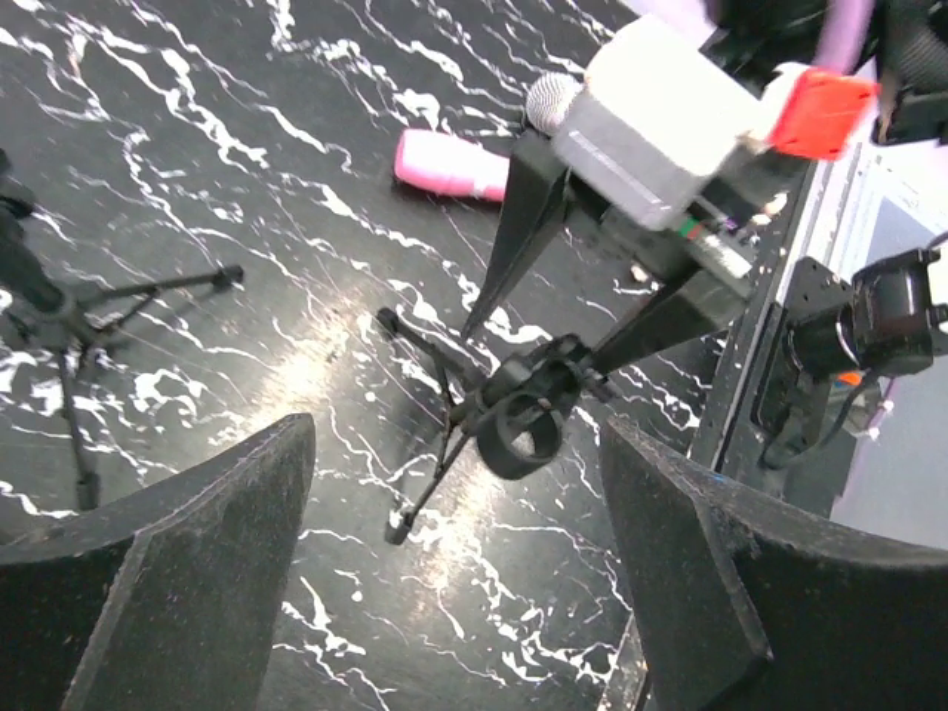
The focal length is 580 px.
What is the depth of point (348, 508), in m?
0.40
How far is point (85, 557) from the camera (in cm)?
6.0
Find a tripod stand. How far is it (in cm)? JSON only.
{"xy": [48, 314], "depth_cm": 29.7}
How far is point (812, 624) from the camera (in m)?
0.06
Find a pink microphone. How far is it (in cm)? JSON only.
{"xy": [442, 163], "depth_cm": 44.9}
